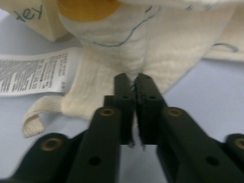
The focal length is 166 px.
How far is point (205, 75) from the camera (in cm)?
11.8
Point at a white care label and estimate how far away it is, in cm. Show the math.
Position in the image: (12, 72)
Endpoints: (18, 55), (21, 94)
Size in the image = sqrt((21 - 18)^2 + (94 - 55)^2) = 39 px
Real size: about 2.8 cm
Depth = focal length * real size / size in the image = 166 * 2.8 / 39 = 11.9 cm
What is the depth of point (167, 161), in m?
0.07
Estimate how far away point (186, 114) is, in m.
0.07
